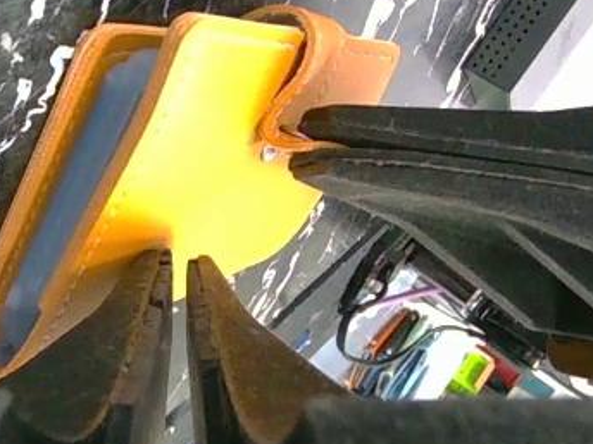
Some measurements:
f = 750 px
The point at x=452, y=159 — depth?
139 millimetres

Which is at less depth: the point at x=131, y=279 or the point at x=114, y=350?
the point at x=114, y=350

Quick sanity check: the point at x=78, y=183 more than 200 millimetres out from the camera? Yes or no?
no

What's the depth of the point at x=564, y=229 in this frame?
133 millimetres

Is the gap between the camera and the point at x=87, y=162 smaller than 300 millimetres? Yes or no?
yes

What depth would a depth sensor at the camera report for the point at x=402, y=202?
149 millimetres

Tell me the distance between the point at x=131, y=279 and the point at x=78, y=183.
20 millimetres

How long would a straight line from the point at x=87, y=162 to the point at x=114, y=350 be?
44 millimetres

